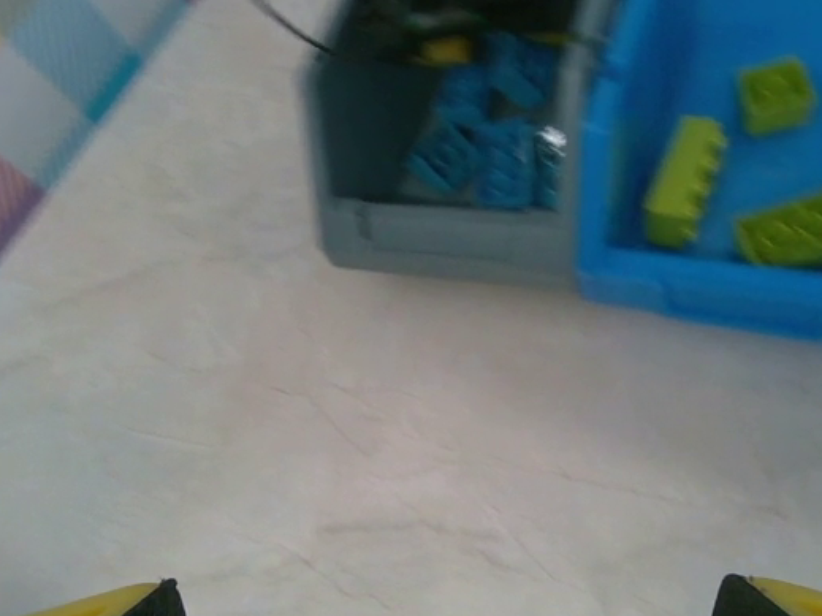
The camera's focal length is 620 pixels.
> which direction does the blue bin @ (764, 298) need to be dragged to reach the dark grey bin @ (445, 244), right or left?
left
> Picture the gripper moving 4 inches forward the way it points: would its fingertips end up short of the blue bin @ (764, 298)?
yes
